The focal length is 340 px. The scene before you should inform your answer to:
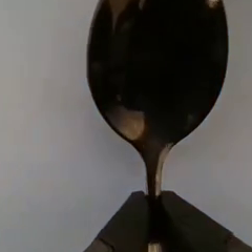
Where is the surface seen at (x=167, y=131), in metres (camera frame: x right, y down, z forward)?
(0.012, 0.002, 0.098)

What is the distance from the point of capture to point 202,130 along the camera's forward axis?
12.5cm

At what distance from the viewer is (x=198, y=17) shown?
9.5 centimetres

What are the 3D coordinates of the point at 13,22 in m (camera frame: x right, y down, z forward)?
(-0.042, -0.038, 0.127)

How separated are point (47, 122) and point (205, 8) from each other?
66mm

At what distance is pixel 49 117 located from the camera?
12.5 centimetres

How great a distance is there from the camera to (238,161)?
0.408ft

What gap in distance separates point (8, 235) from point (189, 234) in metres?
0.077

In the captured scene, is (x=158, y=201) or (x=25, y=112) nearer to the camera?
(x=158, y=201)

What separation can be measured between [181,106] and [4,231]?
7.9cm

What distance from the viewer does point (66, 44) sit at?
0.417 feet

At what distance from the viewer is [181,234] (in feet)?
0.248

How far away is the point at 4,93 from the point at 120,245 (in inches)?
3.23

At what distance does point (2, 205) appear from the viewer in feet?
0.402

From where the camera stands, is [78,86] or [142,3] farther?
[78,86]

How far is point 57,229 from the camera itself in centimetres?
12.2
